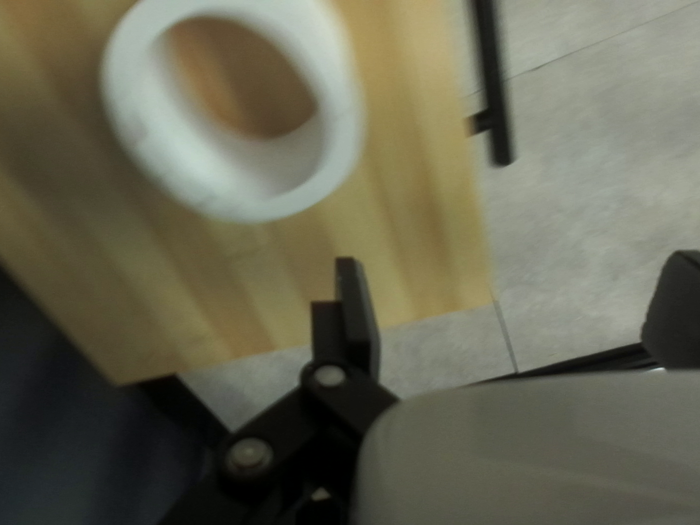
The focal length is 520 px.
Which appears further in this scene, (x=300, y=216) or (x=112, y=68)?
(x=300, y=216)

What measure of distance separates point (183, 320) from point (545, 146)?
27.2 cm

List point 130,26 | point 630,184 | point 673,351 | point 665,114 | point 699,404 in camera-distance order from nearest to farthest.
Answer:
point 699,404 → point 130,26 → point 673,351 → point 665,114 → point 630,184

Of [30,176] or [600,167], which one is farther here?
[600,167]

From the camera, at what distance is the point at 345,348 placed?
0.369ft

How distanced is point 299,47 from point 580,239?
352mm

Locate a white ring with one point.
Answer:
[148, 132]

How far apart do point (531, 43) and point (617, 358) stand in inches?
13.20

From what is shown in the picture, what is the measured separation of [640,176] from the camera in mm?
388

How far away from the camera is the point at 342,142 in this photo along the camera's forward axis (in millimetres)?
140

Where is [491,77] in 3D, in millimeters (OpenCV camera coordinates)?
(65, -86, 247)

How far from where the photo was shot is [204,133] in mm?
166

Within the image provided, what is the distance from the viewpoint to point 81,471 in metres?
0.48

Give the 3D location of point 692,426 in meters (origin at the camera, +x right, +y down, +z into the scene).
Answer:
(0.048, 0.023, 0.076)

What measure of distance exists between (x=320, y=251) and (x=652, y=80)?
0.27 meters

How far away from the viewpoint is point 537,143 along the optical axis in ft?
1.21

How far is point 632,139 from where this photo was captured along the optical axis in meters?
0.37

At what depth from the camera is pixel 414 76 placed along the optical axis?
169mm
